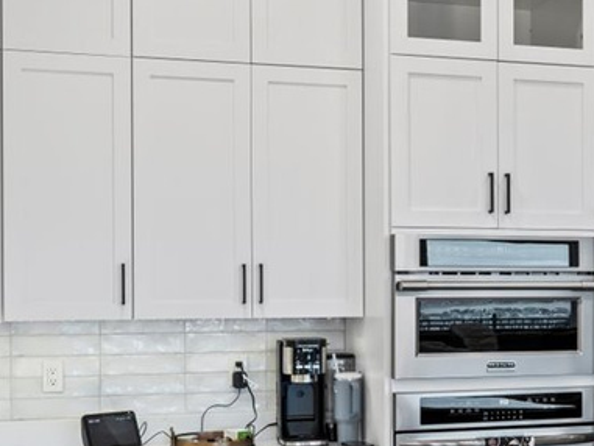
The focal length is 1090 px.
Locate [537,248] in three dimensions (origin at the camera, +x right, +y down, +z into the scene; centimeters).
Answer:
(82, 9, 368)

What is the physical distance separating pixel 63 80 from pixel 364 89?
100cm

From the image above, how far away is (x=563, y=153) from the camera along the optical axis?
3.73m

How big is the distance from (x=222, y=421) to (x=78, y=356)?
557 mm

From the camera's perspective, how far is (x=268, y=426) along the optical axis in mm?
4057

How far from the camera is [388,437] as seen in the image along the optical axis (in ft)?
11.6

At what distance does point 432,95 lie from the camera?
3.66 m

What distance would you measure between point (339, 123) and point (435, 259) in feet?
2.03

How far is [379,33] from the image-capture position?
3716 mm

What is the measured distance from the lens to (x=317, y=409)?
388 cm

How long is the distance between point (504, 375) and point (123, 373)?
4.46 ft

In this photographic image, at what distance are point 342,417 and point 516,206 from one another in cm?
95

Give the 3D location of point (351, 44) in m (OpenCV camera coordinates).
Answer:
(0.20, -0.63, 3.89)

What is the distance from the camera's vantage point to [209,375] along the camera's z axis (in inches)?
160

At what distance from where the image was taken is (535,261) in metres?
3.67

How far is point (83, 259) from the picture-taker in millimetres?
3693

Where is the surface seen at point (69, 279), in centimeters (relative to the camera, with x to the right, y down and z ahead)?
(-73, 19, 369)

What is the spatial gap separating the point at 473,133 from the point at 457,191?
204 millimetres
